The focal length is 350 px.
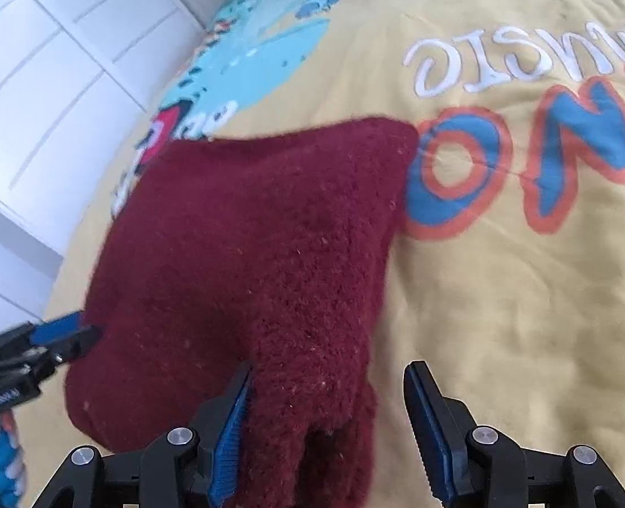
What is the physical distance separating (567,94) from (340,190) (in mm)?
197

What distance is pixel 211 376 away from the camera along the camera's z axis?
0.492 ft

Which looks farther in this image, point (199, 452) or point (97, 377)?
point (97, 377)

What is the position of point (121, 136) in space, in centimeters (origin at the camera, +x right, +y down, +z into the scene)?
(-78.9, -49.0, 121.9)

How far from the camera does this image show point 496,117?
21.1 cm

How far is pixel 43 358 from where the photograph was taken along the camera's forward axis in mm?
211

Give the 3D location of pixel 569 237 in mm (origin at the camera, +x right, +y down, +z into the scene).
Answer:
(134, -11, 146)

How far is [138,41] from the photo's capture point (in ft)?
4.111

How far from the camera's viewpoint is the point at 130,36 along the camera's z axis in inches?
47.81

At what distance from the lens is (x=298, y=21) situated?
1.986 ft

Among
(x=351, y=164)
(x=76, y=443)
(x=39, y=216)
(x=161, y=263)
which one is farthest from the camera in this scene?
(x=39, y=216)

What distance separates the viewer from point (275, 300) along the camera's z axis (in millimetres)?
133

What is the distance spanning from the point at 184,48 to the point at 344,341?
1919mm

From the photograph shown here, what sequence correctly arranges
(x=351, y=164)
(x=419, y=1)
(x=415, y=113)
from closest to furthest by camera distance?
(x=351, y=164), (x=415, y=113), (x=419, y=1)

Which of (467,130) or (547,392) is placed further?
(467,130)

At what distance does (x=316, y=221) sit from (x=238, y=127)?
31.3cm

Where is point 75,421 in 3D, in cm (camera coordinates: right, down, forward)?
(-17.6, 11.7, 18.8)

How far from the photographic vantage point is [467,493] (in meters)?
0.056

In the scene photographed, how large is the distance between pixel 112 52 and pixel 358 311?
5.366 feet

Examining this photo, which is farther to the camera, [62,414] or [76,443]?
[62,414]

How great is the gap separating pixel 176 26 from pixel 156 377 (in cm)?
192.9

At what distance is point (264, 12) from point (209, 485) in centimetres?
110.7

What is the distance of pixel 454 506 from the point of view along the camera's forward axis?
0.187 ft
